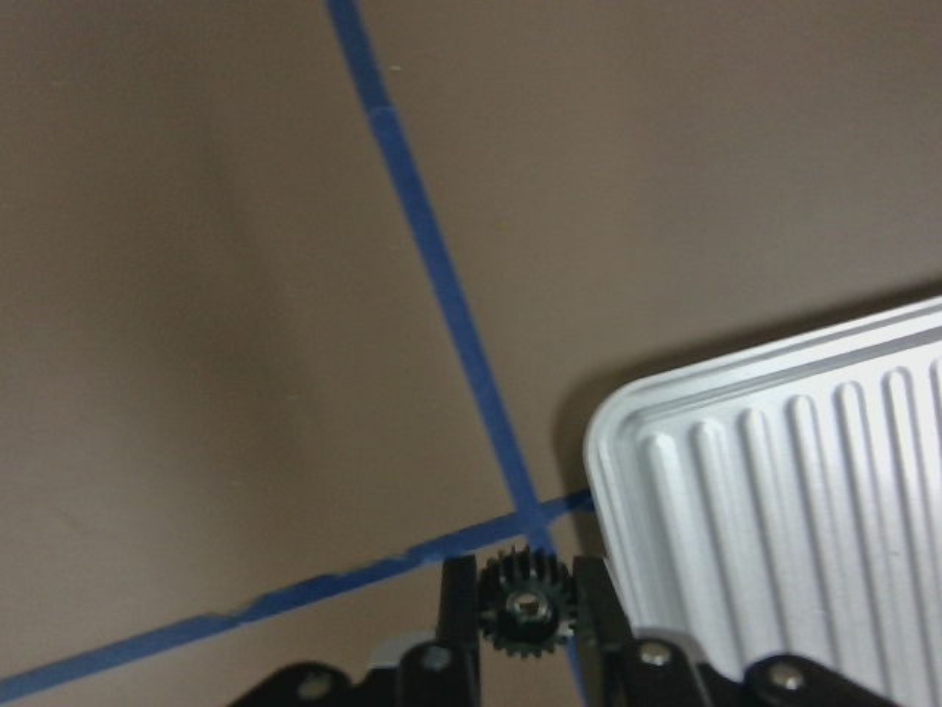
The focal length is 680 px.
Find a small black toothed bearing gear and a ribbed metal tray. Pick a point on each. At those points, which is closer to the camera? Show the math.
Small black toothed bearing gear: pixel (524, 588), depth ≈ 14.7 cm
Ribbed metal tray: pixel (767, 477), depth ≈ 28.4 cm
Compare the depths: 14.7 < 28.4
Answer: small black toothed bearing gear
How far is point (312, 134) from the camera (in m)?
0.254
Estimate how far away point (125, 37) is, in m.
0.245
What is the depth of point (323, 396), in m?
0.271
